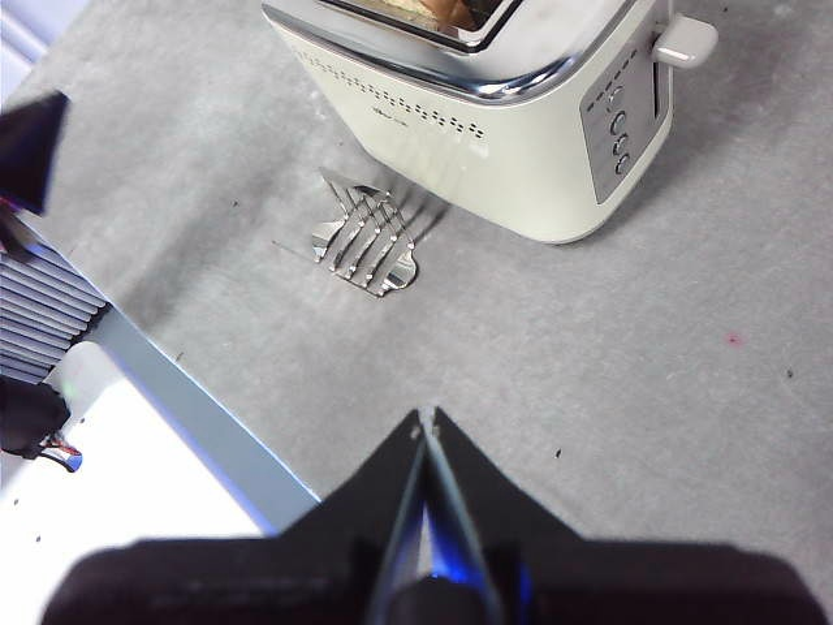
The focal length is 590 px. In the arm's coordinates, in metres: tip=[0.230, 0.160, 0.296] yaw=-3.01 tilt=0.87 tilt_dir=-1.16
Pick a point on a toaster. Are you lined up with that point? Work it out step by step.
Toaster: pixel (521, 106)
Going straight down, the gripper lands at: (562, 551)
Error right in the image ≈ 0.013 m (as if seen from straight overhead; perspective puts the point's pixel left of the landing spot)
Error up in the image ≈ 0.193 m
Image right, in the arm's axes = (cos(yaw), sin(yaw)) = (cos(-3.01), sin(-3.01)) = (-0.991, -0.131)
Image up, in the arm's axes = (-sin(yaw), cos(yaw)) = (0.131, -0.991)
Move = error right × image right + error up × image up = 0.013 × (-0.991, -0.131) + 0.193 × (0.131, -0.991) = (0.012, -0.193) m
New position = tip + move = (0.230, 0.160) + (0.012, -0.193) = (0.242, -0.033) m
Distance to move = √(0.012² + (-0.193)²) = 0.193 m
Lined up (within 0.02 m)? 0.193 ≥ 0.02, so no
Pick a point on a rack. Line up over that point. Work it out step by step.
Rack: pixel (367, 235)
Going straight down, the gripper lands at: (562, 551)
Error right in the image ≈ -0.142 m
Error up in the image ≈ 0.253 m
Image right, in the arm's axes = (cos(yaw), sin(yaw)) = (cos(-3.01), sin(-3.01)) = (-0.991, -0.131)
Image up, in the arm's axes = (-sin(yaw), cos(yaw)) = (0.131, -0.991)
Move = error right × image right + error up × image up = -0.142 × (-0.991, -0.131) + 0.253 × (0.131, -0.991) = (0.174, -0.232) m
New position = tip + move = (0.230, 0.160) + (0.174, -0.232) = (0.404, -0.072) m
Distance to move = √(0.174² + (-0.232)²) = 0.290 m
Lined up before moving (within 0.02 m)? 0.290 ≥ 0.02, so no
